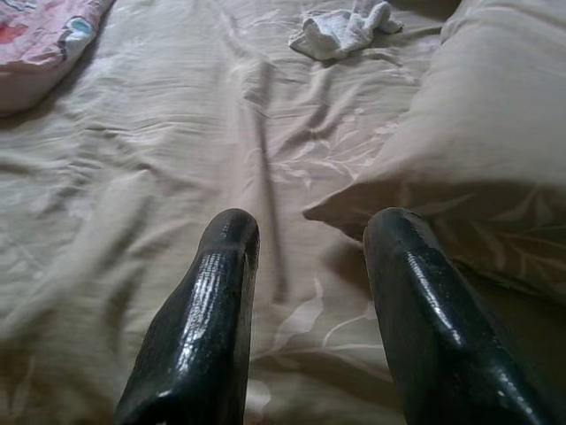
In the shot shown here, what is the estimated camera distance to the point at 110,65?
21.47 inches

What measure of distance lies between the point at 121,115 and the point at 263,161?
21.7cm

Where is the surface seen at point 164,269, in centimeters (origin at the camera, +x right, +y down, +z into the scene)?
(-10.1, 4.6, 29.5)

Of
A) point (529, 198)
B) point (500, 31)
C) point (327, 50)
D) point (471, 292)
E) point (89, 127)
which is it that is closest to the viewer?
point (471, 292)

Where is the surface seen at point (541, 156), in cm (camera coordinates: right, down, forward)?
(16.3, -3.7, 22.8)

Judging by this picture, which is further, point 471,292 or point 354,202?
point 354,202

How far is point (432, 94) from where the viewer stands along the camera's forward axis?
0.312 meters

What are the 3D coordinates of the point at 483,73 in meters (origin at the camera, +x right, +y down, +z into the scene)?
(0.168, -0.120, 0.303)

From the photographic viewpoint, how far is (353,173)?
377mm

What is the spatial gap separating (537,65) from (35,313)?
44.5cm

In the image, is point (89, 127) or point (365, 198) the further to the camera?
point (89, 127)

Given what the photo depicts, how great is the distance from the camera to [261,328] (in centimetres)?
25.8

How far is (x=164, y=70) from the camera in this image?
53.3 centimetres

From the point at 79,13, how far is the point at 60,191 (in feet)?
1.291

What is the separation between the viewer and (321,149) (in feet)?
1.330

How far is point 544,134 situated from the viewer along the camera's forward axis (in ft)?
0.789

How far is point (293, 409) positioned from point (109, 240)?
207mm

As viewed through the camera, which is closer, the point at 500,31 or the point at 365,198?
the point at 365,198

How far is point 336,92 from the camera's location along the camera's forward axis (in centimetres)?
48.1

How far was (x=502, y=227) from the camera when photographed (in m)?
0.232

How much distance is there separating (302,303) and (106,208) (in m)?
0.216

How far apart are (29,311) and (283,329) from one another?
18.8cm

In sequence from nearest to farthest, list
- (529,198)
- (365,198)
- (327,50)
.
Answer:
(529,198), (365,198), (327,50)
